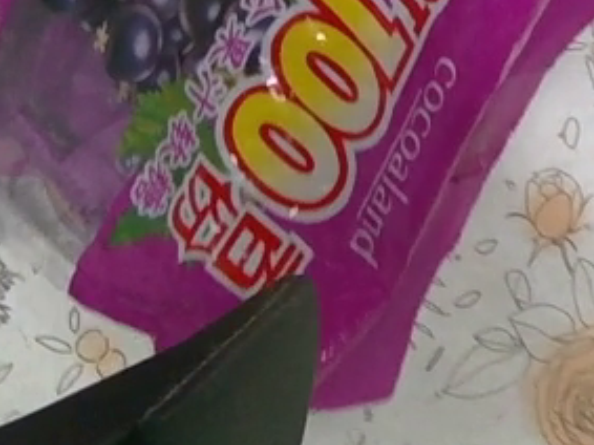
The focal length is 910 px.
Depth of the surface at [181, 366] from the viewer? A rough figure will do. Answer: 11 centimeters
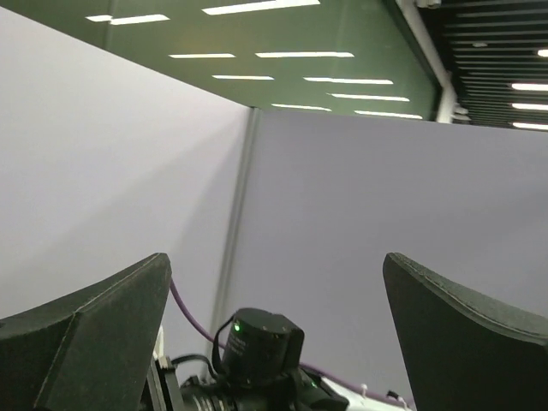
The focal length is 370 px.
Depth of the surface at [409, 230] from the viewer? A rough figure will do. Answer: 93 centimeters
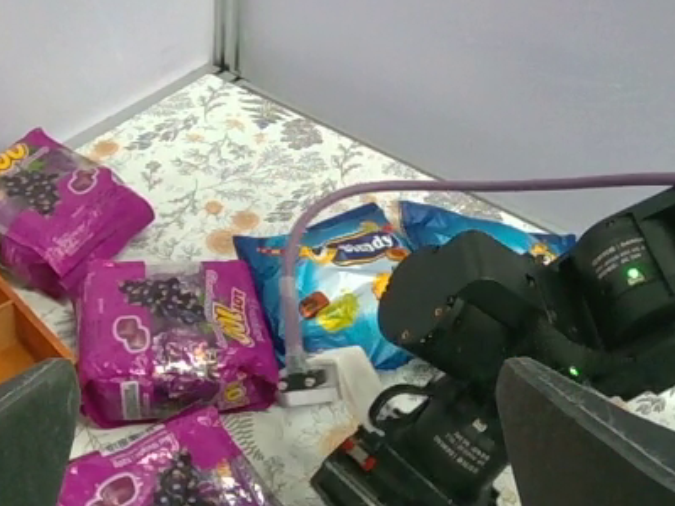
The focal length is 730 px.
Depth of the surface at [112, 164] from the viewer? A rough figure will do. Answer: 82 centimeters
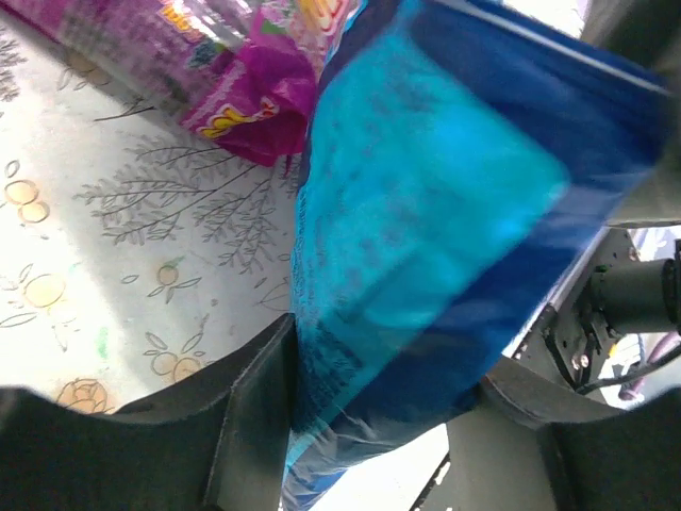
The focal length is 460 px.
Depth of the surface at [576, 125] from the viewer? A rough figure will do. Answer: 6 centimeters
